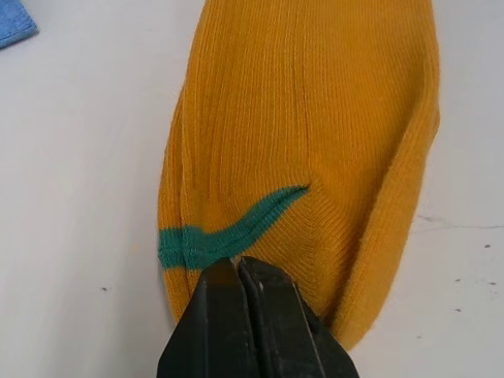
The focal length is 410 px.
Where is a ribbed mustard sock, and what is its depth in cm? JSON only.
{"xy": [306, 122], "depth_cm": 11.8}
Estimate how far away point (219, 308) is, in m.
0.07
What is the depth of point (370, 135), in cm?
11.4
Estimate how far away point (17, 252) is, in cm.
11.7
